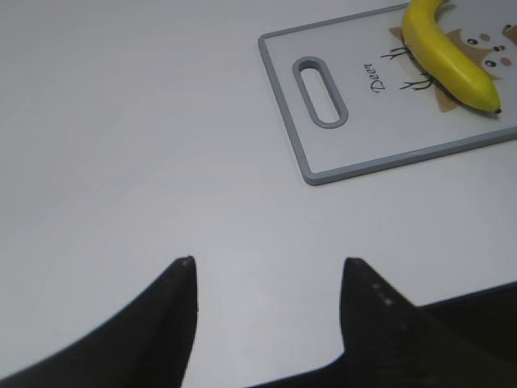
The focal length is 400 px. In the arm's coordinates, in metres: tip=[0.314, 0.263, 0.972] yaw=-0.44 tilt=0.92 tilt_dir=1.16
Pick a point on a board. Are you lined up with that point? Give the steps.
Board: at (355, 137)
Going straight down, the gripper lands at: (274, 374)
Error right in the picture ~ 0.085 m
Error up in the picture ~ 0.218 m
Picture right, in the arm's axes = (cos(yaw), sin(yaw)) = (cos(-0.44), sin(-0.44)) = (0.905, -0.426)
Picture up, in the arm's axes = (-sin(yaw), cos(yaw)) = (0.426, 0.905)
Move = error right * picture right + error up * picture up = 0.085 * (0.905, -0.426) + 0.218 * (0.426, 0.905) = (0.170, 0.161) m
Goal = tip + move = (0.314, 0.263) + (0.170, 0.161) = (0.484, 0.424) m
Distance to move = sqrt(0.170**2 + 0.161**2) = 0.234 m
Lined up (within 0.02 m)? 0.234 >= 0.02, so no
